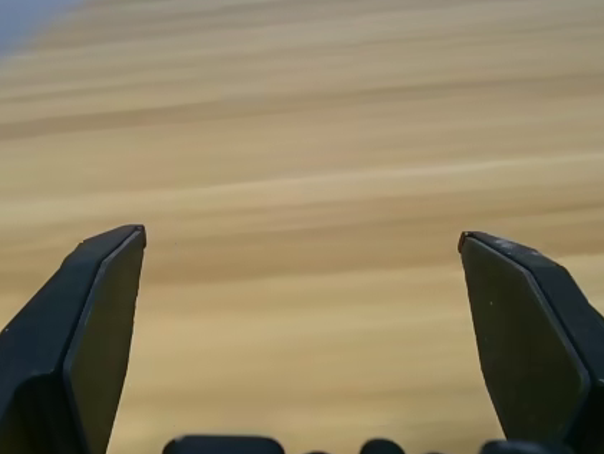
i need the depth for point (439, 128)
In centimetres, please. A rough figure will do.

35 centimetres

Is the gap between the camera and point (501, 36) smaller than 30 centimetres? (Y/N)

N

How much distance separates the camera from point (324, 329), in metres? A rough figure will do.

0.21 metres

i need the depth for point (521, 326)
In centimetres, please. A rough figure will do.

10 centimetres

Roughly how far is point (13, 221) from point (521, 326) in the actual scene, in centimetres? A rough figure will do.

28 centimetres

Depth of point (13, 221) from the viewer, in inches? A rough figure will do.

12 inches

